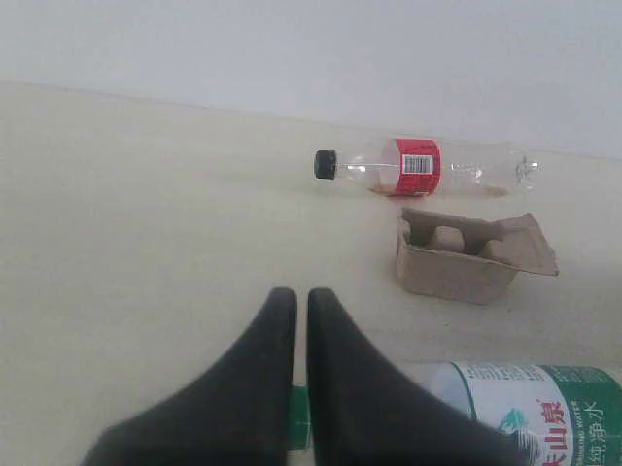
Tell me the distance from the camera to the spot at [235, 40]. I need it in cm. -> roughly 62.4 cm
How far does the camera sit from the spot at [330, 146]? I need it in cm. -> roughly 63.3 cm
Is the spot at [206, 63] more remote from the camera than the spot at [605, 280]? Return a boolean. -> true
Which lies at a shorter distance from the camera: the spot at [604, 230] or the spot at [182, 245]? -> the spot at [182, 245]
